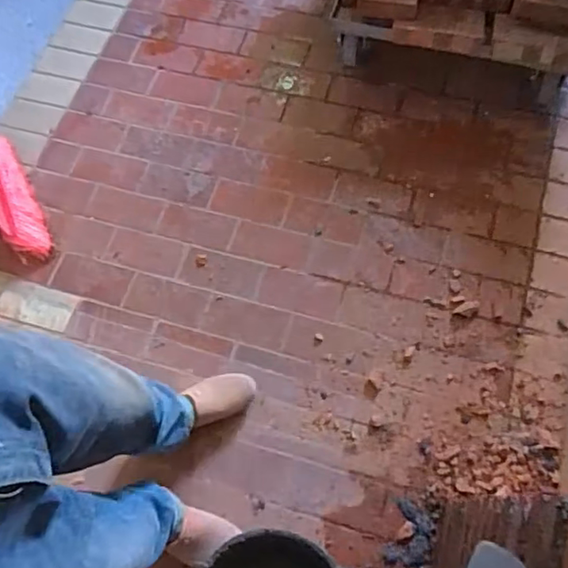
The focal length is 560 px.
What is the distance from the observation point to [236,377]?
122.7cm

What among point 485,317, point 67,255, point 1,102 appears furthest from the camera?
point 1,102

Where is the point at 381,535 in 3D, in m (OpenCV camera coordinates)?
(0.194, 0.492, 1.113)

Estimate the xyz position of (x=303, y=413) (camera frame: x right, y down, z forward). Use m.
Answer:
(0.044, 0.279, 1.223)

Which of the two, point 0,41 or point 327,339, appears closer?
point 327,339

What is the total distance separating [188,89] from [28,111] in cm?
43.8

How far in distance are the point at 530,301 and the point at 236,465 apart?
0.741 meters

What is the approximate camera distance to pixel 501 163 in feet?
4.532

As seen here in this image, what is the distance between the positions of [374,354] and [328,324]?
12.4 cm

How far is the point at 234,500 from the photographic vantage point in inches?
46.27

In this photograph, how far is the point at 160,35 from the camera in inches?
62.80

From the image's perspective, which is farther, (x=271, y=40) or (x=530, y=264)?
(x=271, y=40)

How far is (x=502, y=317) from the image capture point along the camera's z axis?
4.057 feet

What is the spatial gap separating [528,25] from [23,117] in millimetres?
1312

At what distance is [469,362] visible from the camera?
3.959ft

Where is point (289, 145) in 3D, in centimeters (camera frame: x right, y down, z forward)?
(1.5, -36.7, 145.9)

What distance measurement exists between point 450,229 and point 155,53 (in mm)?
961

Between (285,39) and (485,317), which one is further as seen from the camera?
(285,39)

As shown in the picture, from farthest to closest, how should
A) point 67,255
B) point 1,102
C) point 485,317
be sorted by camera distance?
point 1,102, point 67,255, point 485,317

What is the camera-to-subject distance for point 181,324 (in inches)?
51.82

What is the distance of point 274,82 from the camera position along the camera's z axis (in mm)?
1548

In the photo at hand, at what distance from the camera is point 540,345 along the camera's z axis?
1.208 meters

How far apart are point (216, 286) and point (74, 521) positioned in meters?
0.728
